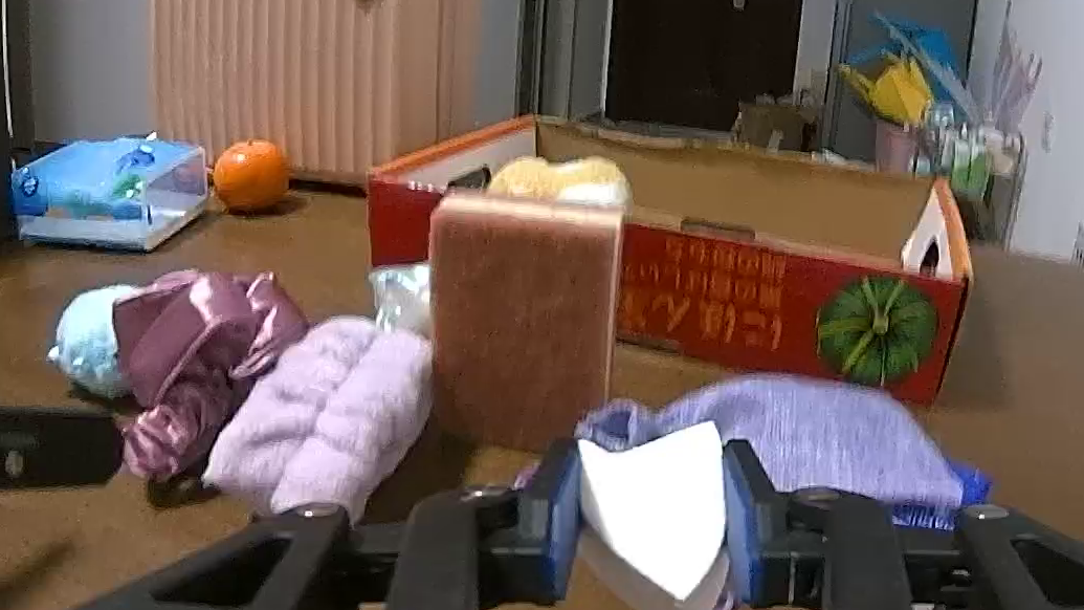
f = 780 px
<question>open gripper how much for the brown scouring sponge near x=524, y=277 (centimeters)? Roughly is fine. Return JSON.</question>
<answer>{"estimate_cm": 7}</answer>
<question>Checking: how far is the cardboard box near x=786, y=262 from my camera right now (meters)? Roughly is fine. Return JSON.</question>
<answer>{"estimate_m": 0.37}</answer>
